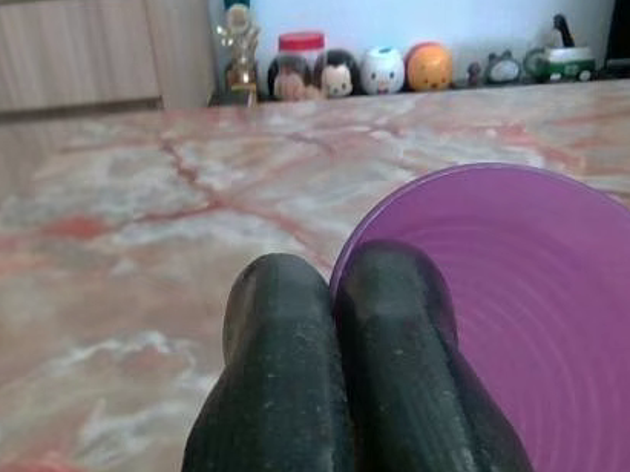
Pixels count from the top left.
Prompt: Estimate the depth separation of the spot at pixel (72, 0) relative to the purple cup seen at (587, 377).
Response: Around 74.1 cm

Prompt: Compute the depth of the spot at pixel (259, 226) in camera coordinates.
Response: Around 48.8 cm

Prompt: How much distance separates the camera from the spot at pixel (48, 36)?
Response: Around 89.0 cm

Prompt: Is the spot at pixel (543, 437) or the spot at pixel (193, 59) the nearer one?
Response: The spot at pixel (543, 437)

